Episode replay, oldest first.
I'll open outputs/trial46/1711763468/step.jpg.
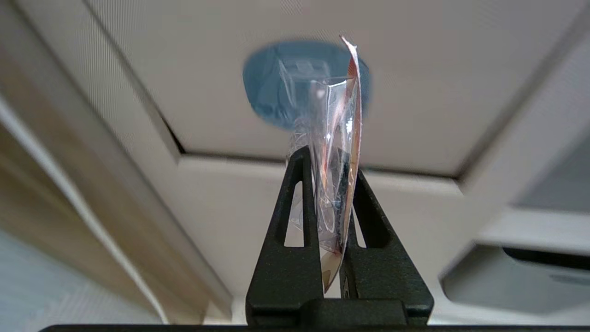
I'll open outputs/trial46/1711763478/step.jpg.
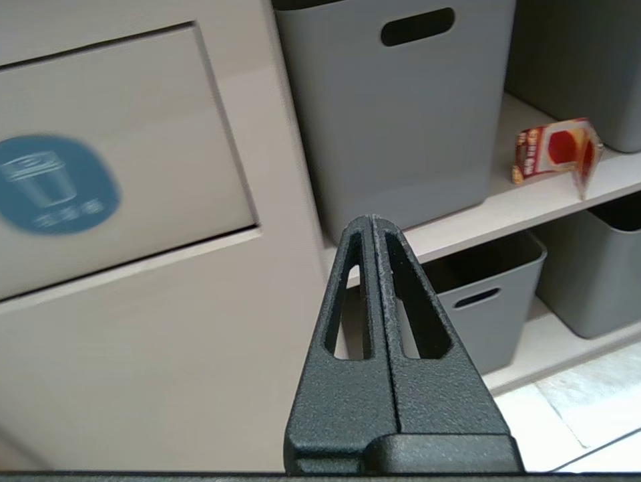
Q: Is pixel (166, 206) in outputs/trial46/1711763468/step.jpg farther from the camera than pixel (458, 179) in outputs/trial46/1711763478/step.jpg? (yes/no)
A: no
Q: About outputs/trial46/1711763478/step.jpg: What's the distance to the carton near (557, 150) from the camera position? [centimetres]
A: 62.0 centimetres
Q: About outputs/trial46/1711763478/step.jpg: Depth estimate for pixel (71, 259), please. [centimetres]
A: 41.8 centimetres
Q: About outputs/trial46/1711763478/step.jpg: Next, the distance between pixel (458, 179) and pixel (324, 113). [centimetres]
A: 21.3 centimetres
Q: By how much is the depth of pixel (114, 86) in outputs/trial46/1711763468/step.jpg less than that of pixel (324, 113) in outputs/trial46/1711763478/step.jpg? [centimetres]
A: 20.1 centimetres
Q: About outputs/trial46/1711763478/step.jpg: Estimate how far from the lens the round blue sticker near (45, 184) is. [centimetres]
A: 36.3 centimetres
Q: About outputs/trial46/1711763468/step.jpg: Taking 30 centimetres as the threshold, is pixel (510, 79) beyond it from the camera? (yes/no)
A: no
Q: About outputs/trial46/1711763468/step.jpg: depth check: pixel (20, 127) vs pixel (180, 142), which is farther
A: pixel (180, 142)
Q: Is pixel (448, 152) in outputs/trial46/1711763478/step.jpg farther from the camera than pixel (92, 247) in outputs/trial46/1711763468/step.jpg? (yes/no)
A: yes
